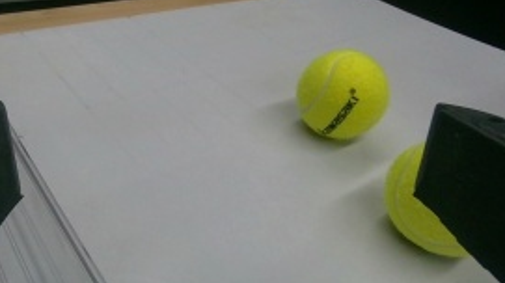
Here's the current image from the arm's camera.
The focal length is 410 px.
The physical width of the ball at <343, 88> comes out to 6.4 centimetres.
